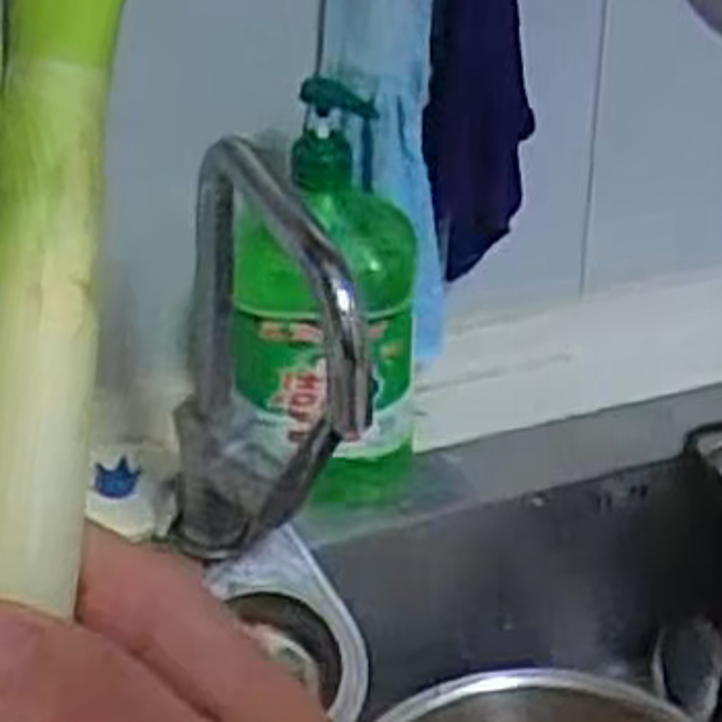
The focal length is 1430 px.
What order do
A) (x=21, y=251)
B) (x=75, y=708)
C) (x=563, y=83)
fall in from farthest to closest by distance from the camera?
(x=563, y=83) > (x=21, y=251) > (x=75, y=708)

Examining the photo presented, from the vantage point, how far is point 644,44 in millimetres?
1096

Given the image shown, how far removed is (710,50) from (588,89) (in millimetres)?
118

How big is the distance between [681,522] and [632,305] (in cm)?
20.2

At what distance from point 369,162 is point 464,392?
24.4 cm

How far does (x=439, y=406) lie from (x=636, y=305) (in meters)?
0.20

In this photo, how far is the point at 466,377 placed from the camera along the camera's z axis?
115.5 centimetres

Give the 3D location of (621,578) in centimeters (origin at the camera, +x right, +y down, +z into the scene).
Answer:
(20.1, 16.8, 110.7)

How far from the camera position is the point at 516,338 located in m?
1.17

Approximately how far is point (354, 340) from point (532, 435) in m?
0.40

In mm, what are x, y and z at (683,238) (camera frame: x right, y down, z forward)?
(277, -104, 1212)

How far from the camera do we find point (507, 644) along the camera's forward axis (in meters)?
1.10

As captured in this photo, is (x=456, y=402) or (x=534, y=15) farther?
(x=456, y=402)

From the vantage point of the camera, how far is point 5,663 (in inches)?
9.08

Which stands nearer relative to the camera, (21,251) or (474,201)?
(21,251)

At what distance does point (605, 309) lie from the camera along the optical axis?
3.932 feet

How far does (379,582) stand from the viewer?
1.04 m

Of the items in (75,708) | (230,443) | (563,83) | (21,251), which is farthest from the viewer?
(563,83)

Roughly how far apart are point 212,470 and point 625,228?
43.6 cm

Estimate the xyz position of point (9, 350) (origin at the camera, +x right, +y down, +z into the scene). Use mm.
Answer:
(-64, -2, 268)

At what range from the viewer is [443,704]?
104.7cm

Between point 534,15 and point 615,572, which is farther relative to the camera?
point 615,572

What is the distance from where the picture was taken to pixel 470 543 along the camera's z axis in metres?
1.05
